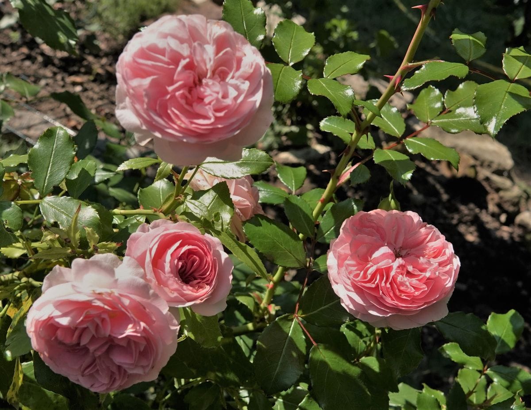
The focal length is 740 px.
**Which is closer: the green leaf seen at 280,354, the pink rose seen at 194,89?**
The pink rose.

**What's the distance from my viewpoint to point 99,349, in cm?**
38.3 centimetres.

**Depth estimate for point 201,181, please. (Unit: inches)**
19.4 inches.

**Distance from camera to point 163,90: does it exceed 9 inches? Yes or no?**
Yes.

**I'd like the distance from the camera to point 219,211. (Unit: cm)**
44.5 centimetres.

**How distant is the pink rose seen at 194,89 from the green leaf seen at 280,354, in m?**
0.195 metres.

